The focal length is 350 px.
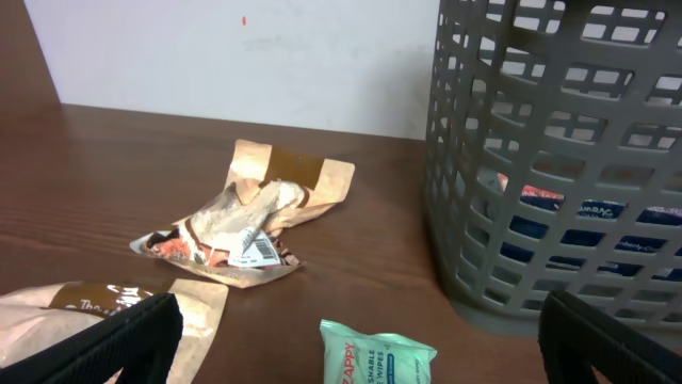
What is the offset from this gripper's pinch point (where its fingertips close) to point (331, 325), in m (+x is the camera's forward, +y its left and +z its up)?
(0.163, 0.008, -0.066)

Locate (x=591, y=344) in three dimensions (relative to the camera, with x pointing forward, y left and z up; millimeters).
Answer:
(70, -50, -31)

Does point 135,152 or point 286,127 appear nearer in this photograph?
point 135,152

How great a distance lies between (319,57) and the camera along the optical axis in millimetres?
552

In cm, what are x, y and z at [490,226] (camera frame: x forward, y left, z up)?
(21.8, -9.2, -2.2)

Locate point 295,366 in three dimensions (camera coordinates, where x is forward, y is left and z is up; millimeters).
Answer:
(249, 35, -126)

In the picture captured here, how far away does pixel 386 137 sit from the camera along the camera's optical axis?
2.003 feet

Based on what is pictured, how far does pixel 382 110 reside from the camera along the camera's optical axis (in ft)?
1.936

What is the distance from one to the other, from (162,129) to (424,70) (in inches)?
17.22

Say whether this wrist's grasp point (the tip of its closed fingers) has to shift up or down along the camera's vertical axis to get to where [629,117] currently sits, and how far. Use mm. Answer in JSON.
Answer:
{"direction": "up", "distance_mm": 66}

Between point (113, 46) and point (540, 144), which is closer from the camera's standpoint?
point (540, 144)

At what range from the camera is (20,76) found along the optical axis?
1.791 ft

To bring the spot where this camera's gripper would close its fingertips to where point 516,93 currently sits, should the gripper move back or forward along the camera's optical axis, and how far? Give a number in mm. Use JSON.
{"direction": "forward", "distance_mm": 77}

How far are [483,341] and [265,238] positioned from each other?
0.678ft

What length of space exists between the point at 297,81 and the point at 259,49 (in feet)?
0.253

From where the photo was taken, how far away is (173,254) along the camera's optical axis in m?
0.292

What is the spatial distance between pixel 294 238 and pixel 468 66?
9.23 inches

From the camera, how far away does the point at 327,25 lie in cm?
52.5

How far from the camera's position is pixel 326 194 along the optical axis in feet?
1.289

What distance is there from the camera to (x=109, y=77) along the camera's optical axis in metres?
0.596

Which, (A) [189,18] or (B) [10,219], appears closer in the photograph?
(B) [10,219]

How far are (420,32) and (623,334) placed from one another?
1.736 ft

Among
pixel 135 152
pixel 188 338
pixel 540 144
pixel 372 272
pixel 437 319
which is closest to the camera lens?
pixel 540 144

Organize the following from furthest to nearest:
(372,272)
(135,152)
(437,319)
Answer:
(135,152), (372,272), (437,319)

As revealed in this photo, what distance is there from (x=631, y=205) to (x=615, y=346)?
0.150m

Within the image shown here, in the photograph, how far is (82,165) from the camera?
1.488 feet

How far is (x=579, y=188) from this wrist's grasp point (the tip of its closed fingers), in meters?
0.148
